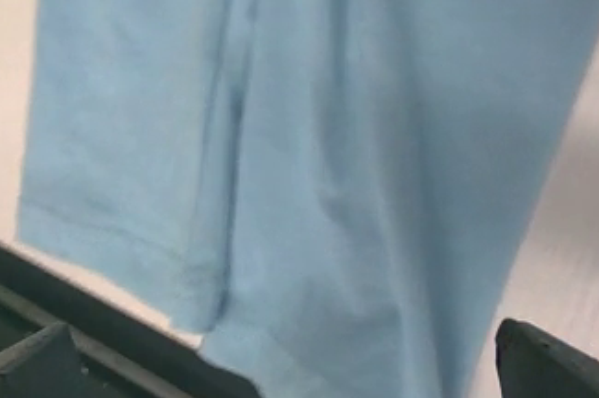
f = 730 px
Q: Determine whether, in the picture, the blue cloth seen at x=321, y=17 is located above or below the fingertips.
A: The blue cloth seen at x=321, y=17 appears above the fingertips in the picture.
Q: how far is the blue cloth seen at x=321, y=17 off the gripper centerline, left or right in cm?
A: It's 1.3 centimeters to the right.
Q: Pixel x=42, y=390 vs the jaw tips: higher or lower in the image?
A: In the image, pixel x=42, y=390 appears lower than the jaw tips.
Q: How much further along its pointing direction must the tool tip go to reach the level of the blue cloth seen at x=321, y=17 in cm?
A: 11.9 centimeters more.
